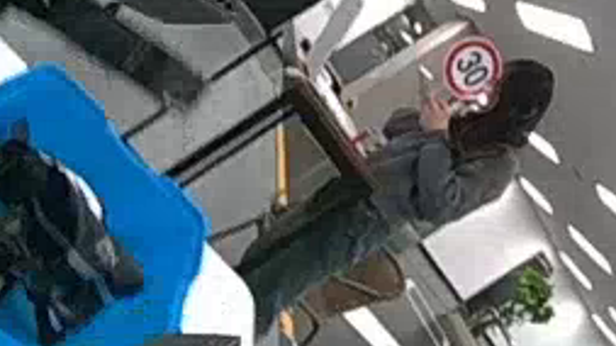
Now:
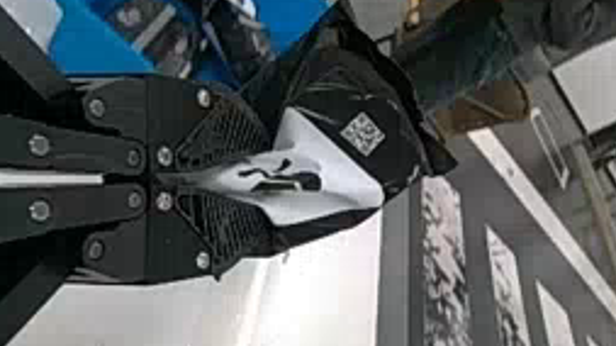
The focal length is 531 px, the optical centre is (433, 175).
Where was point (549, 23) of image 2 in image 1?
[416, 199]
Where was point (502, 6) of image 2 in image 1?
[371, 187]
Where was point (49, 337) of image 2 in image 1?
out of view
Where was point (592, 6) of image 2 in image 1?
[455, 181]
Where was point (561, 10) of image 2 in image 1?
[427, 186]
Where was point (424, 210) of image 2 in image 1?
out of view
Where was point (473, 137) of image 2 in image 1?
[349, 318]
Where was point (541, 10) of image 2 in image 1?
[408, 187]
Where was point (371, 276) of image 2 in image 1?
out of view
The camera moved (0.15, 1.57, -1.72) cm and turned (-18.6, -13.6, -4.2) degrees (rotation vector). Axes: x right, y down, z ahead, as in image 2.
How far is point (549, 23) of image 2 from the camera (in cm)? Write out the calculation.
Same point in image 1: (416, 199)
Lens distortion: small
Corrected for the turn = (416, 199) rotated by (18.6, 13.6, 4.2) degrees = (551, 24)
Parallax in x = 551 - 549 = 2 px, too small to triangulate
Estimated depth ≈ 143.3 cm
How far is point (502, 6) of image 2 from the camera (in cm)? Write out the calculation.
Same point in image 1: (371, 187)
Lens distortion: small
Corrected for the turn = (371, 187) rotated by (18.6, 13.6, 4.2) degrees = (505, 9)
Parallax in x = 505 - 502 = 3 px, too small to triangulate
Estimated depth ≈ 140.7 cm
